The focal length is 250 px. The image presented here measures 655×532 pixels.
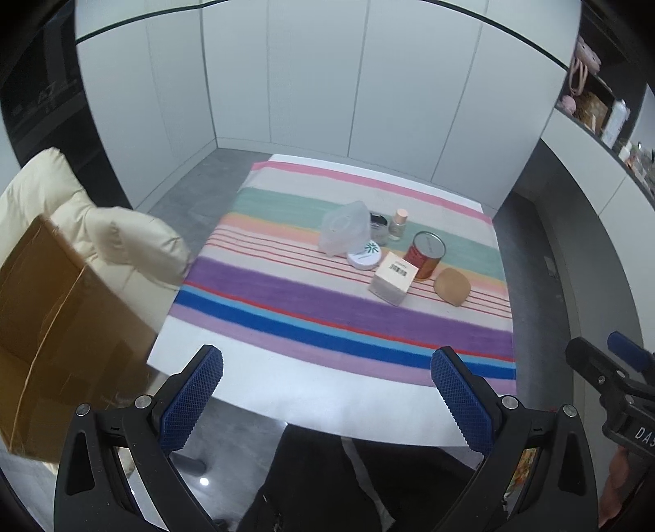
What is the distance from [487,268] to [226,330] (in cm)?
47.1

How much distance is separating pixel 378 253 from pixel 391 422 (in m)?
0.25

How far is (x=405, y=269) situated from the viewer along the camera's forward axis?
34.2cm

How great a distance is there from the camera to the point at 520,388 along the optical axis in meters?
0.71

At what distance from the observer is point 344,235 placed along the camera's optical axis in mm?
375

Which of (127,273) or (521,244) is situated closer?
(127,273)

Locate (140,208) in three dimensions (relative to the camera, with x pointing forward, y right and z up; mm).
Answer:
(1012, -964, 349)

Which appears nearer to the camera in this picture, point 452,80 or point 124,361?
point 124,361

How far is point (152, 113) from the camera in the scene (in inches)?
32.01

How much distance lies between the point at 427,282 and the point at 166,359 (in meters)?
0.42

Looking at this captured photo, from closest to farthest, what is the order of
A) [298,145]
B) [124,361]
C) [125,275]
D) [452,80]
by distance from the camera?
[124,361] < [125,275] < [452,80] < [298,145]

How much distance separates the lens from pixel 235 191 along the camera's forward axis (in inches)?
46.02

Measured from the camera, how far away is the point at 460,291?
1.208 ft

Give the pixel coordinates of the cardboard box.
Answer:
(62,327)

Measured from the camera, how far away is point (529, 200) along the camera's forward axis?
1.45 m

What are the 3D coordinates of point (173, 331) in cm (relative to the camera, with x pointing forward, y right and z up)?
(31.0, -22.0, -8.0)

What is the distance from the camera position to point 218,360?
0.10 meters

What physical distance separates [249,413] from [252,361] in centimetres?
47.2
